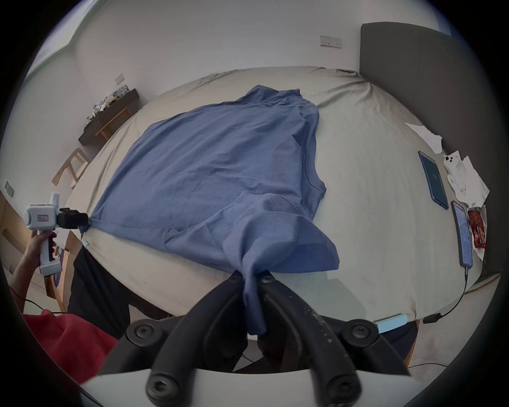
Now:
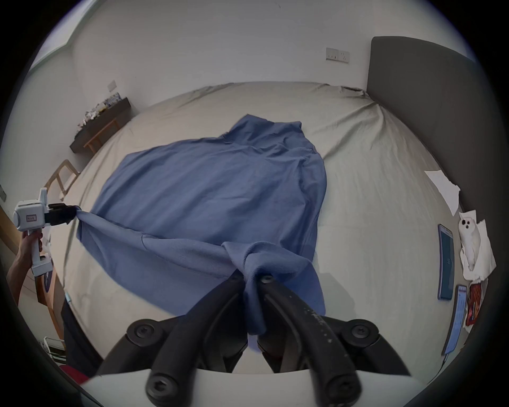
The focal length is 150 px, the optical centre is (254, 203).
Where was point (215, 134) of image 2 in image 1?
[233, 99]
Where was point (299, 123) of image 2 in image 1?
[298, 90]
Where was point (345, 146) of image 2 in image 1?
[334, 102]
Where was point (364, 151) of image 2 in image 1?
[349, 105]
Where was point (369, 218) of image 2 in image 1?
[354, 135]
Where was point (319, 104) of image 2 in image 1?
[315, 80]
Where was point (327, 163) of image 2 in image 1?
[320, 110]
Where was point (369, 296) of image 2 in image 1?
[364, 175]
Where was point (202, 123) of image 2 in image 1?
[219, 95]
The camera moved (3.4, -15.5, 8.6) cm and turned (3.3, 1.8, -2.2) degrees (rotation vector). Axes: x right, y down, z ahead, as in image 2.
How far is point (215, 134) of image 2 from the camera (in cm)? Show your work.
Match in image 1: (233, 99)
Lens distortion: too large to triangulate
Estimated depth ≈ 40.4 cm
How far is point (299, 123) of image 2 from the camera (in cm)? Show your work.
Match in image 1: (298, 90)
Lens distortion: too large to triangulate
Estimated depth ≈ 36.0 cm
